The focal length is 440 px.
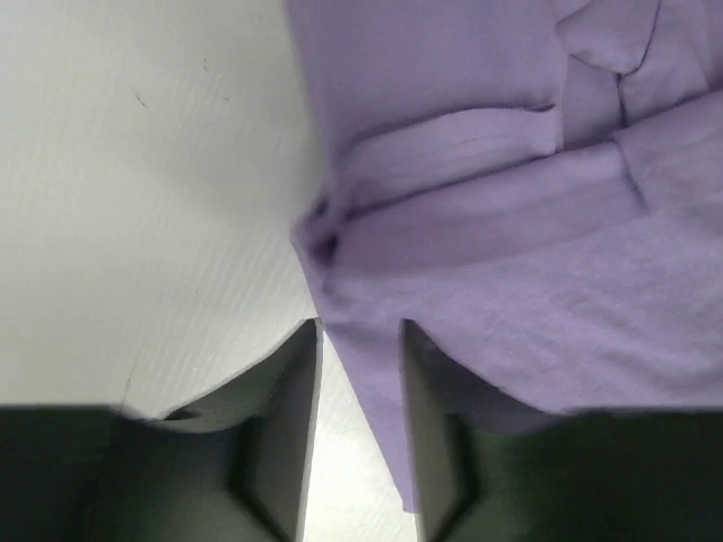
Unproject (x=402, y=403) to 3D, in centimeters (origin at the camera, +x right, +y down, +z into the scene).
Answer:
(2.4, 5.8, 21.2)

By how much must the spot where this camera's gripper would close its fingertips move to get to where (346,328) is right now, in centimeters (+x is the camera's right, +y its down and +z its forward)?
(-0.2, 0.4, 5.2)

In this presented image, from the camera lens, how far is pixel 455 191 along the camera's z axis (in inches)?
7.33

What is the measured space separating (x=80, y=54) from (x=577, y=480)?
0.689 ft

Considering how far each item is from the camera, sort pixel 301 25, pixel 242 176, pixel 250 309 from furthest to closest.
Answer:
pixel 250 309 > pixel 242 176 > pixel 301 25

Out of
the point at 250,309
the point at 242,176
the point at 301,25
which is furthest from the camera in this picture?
the point at 250,309

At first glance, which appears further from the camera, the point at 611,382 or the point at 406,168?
the point at 611,382

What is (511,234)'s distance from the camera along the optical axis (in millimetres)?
194

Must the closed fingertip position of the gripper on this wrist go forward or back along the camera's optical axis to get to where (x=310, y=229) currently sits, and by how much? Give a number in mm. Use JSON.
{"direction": "forward", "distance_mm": 39}

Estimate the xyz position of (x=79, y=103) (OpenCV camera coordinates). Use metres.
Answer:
(-0.109, -0.071, 0.178)

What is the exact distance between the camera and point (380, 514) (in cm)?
25.7

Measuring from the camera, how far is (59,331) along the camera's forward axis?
0.709 ft

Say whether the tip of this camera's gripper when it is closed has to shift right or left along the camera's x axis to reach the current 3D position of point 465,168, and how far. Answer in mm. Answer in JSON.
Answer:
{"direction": "right", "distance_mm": 48}

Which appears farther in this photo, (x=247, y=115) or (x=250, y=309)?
(x=250, y=309)

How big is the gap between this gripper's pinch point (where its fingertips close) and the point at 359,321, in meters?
0.05

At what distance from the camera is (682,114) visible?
17.3 cm

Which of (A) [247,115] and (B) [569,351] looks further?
(B) [569,351]

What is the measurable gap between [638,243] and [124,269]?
9.10 inches

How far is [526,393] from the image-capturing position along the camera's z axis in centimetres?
21.4

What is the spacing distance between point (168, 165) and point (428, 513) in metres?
0.16

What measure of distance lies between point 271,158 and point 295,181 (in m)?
0.01

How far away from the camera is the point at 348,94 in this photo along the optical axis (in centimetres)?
17.3

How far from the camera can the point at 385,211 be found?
18.6 centimetres

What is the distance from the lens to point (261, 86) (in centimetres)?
17.4

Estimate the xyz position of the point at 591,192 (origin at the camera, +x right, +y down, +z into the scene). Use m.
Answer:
(0.101, -0.038, 0.186)

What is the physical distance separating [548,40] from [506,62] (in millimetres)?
18
